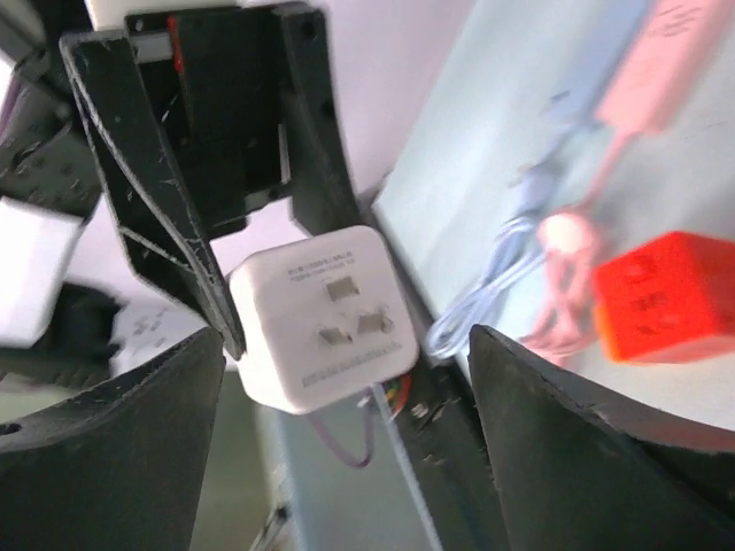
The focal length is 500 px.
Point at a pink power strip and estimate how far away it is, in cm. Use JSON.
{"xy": [679, 35], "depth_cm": 33.8}
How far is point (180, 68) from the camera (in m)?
0.194
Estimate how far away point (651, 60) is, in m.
0.352
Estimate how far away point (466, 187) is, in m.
0.570
